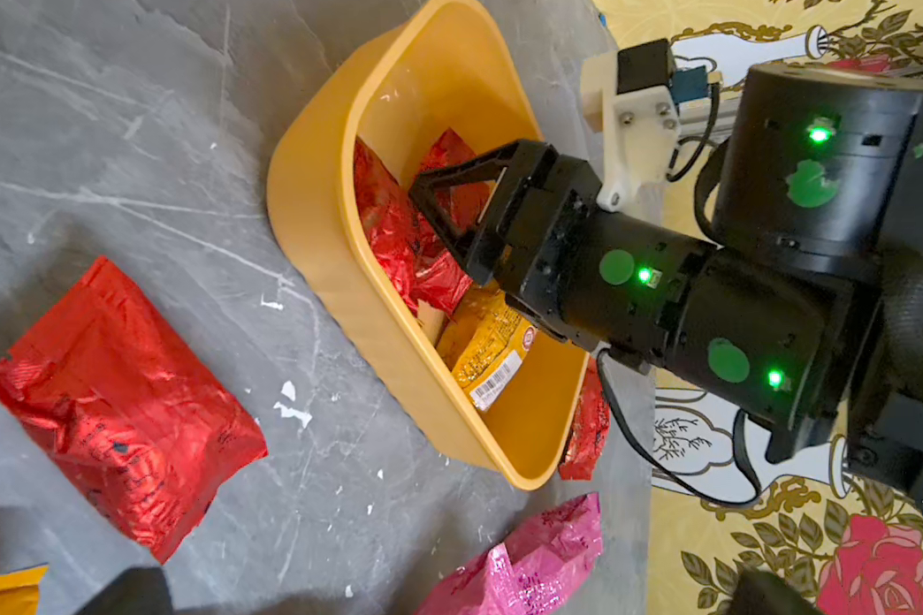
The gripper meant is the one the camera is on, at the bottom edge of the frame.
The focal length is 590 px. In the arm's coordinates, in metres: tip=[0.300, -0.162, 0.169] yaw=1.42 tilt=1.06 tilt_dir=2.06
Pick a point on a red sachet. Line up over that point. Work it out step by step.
Red sachet: at (101, 381)
Spot straight below the gripper: (13, 463)
Offset right in the image: about 0.012 m
Offset up in the image: about 0.025 m
Image right, in the arm's axes = (cos(yaw), sin(yaw)) = (cos(1.42), sin(1.42)) = (0.150, 0.989)
Image up, in the arm's axes = (-sin(yaw), cos(yaw)) = (-0.989, 0.150)
Move = offset right * image right + offset up * image up = 0.012 * (0.150, 0.989) + 0.025 * (-0.989, 0.150) = (-0.023, 0.016) m
Goal = tip + move = (0.300, -0.162) + (-0.023, 0.016) = (0.277, -0.146) m
Length of the move = sqrt((-0.023)^2 + 0.016^2) = 0.028 m
Lined up before moving (within 0.02 m)? 0.028 >= 0.02, so no
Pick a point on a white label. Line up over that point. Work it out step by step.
White label: at (507, 366)
Spot straight below the gripper: (13, 463)
Offset right in the image: about 0.257 m
Offset up in the image: about 0.016 m
Image right, in the arm's axes = (cos(yaw), sin(yaw)) = (cos(1.42), sin(1.42)) = (0.150, 0.989)
Image up, in the arm's axes = (-sin(yaw), cos(yaw)) = (-0.989, 0.150)
Move = offset right * image right + offset up * image up = 0.257 * (0.150, 0.989) + 0.016 * (-0.989, 0.150) = (0.023, 0.257) m
Goal = tip + move = (0.300, -0.162) + (0.023, 0.257) = (0.323, 0.095) m
Length of the move = sqrt(0.023^2 + 0.257^2) = 0.258 m
Lined up before moving (within 0.02 m)? 0.258 >= 0.02, so no
